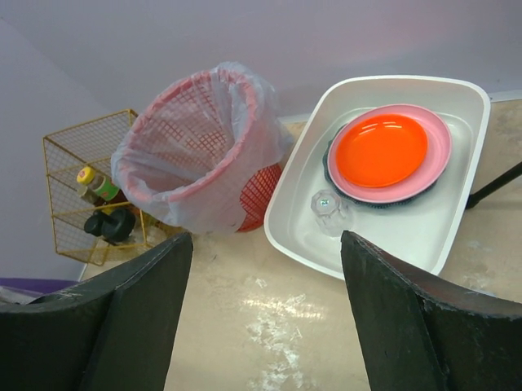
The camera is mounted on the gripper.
- Claim one: the orange plate at pixel (383, 150) is longer than the plastic bag at pixel (188, 158). Claim two: the orange plate at pixel (383, 150) is shorter than the plastic bag at pixel (188, 158). Which one can be accepted, claim two or claim one?
- claim two
- When sorting by increasing size, is it an error if the orange plate at pixel (383, 150) comes later than the plastic bag at pixel (188, 158)?
- yes
- To set a cup down as far from the orange plate at pixel (383, 150) as possible, which side of the image should it go on, right or left?
- left
- Should the camera swing right or left to bring the orange plate at pixel (383, 150) toward the centre of the view?
- right
